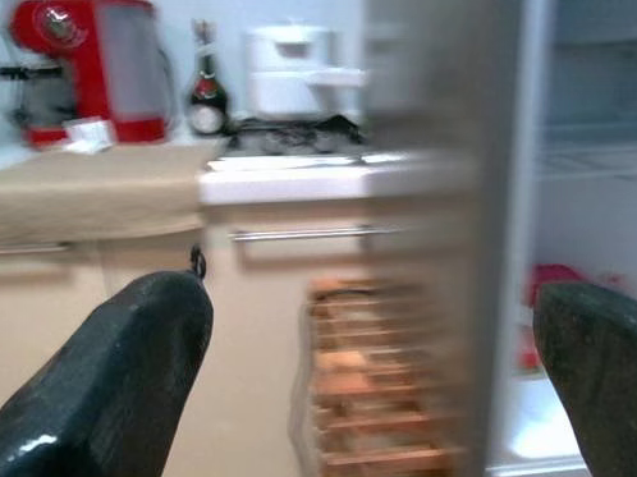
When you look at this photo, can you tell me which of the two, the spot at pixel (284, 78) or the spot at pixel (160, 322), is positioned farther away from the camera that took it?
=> The spot at pixel (284, 78).
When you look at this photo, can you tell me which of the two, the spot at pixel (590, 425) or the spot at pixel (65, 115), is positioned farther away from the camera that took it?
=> The spot at pixel (65, 115).
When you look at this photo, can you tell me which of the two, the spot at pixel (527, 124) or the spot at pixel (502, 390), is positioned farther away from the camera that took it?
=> The spot at pixel (502, 390).
